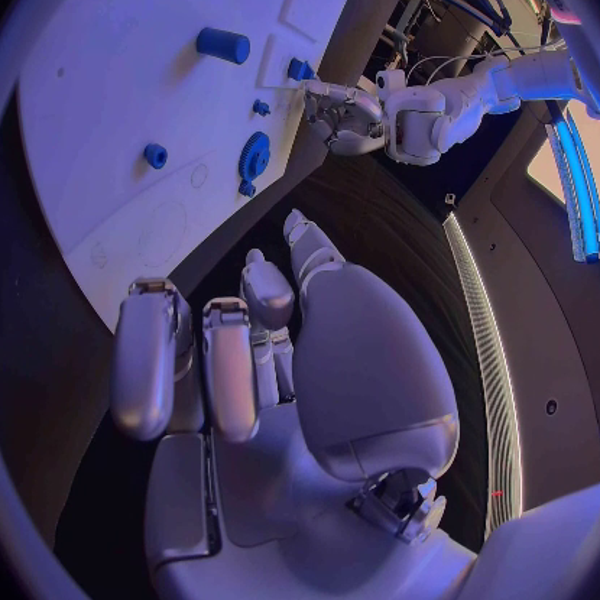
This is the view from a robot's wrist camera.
1. distance camera point (x=360, y=172)
Options: 108 centimetres | 40 centimetres | 66 centimetres | 178 centimetres
178 centimetres
2. Does the camera see point (x=453, y=220) from a shorter distance than point (x=255, y=206)?
Options: Yes | No
No
3. Order point (x=443, y=177) and point (x=463, y=372) by distance to the camera: which is closest?
Options: point (x=443, y=177) | point (x=463, y=372)
point (x=463, y=372)
4. Estimate the distance that separates point (x=301, y=90) and point (x=453, y=220).
Options: 324 centimetres | 149 centimetres | 707 centimetres
324 centimetres
